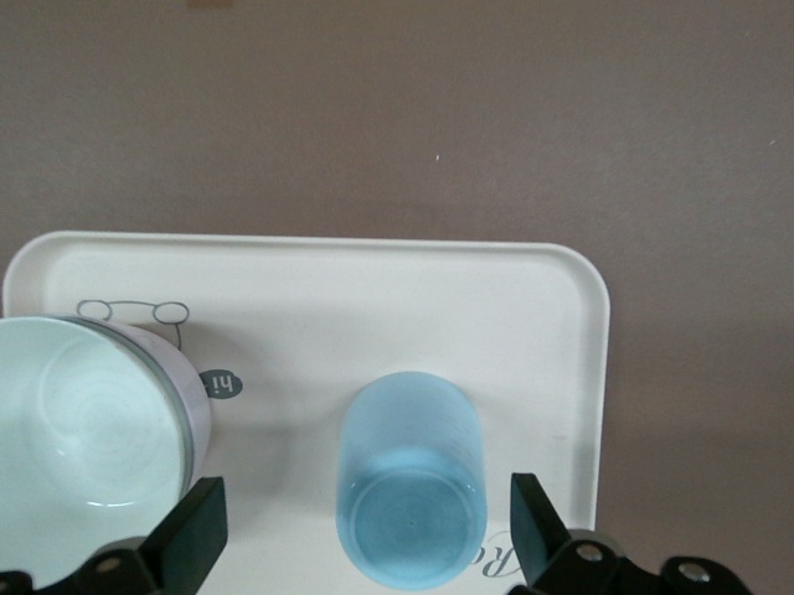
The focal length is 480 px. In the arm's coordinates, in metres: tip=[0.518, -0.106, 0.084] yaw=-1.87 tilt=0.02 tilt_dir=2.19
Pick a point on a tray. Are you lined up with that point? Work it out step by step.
Tray: at (371, 286)
Where the gripper would land: (370, 484)
Error right in the image ≈ -0.005 m
Error up in the image ≈ 0.061 m
Image right, in the arm's axes = (cos(yaw), sin(yaw)) = (cos(-1.87), sin(-1.87)) = (-0.295, -0.956)
Image up, in the arm's axes = (-sin(yaw), cos(yaw)) = (0.956, -0.295)
Move = error right * image right + error up * image up = -0.005 * (-0.295, -0.956) + 0.061 * (0.956, -0.295) = (0.060, -0.013) m
New position = tip + move = (0.518, -0.106) + (0.060, -0.013) = (0.578, -0.119) m
Length of the move = sqrt(0.060^2 + (-0.013)^2) = 0.061 m
Lined up (within 0.02 m)? 0.061 >= 0.02, so no
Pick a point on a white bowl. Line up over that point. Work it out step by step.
White bowl: at (88, 427)
Where the gripper would land: (370, 484)
Error right in the image ≈ -0.149 m
Error up in the image ≈ -0.005 m (measured parallel to the ground, though from here the point appears above the landing spot)
Image right, in the arm's axes = (cos(yaw), sin(yaw)) = (cos(-1.87), sin(-1.87)) = (-0.295, -0.956)
Image up, in the arm's axes = (-sin(yaw), cos(yaw)) = (0.956, -0.295)
Move = error right * image right + error up * image up = -0.149 * (-0.295, -0.956) + (-0.005) * (0.956, -0.295) = (0.039, 0.144) m
New position = tip + move = (0.518, -0.106) + (0.039, 0.144) = (0.557, 0.038) m
Length of the move = sqrt(0.039^2 + 0.144^2) = 0.149 m
Lined up before moving (within 0.02 m)? 0.149 >= 0.02, so no
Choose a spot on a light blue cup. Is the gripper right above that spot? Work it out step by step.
Light blue cup: at (411, 477)
Where the gripper would land: (370, 484)
Error right in the image ≈ 0.014 m
Error up in the image ≈ 0.003 m
Image right, in the arm's axes = (cos(yaw), sin(yaw)) = (cos(-1.87), sin(-1.87)) = (-0.295, -0.956)
Image up, in the arm's axes = (-sin(yaw), cos(yaw)) = (0.956, -0.295)
Move = error right * image right + error up * image up = 0.014 * (-0.295, -0.956) + 0.003 * (0.956, -0.295) = (-0.001, -0.014) m
New position = tip + move = (0.518, -0.106) + (-0.001, -0.014) = (0.517, -0.120) m
Length of the move = sqrt((-0.001)^2 + (-0.014)^2) = 0.014 m
Lined up (within 0.02 m)? 0.014 < 0.02, so yes
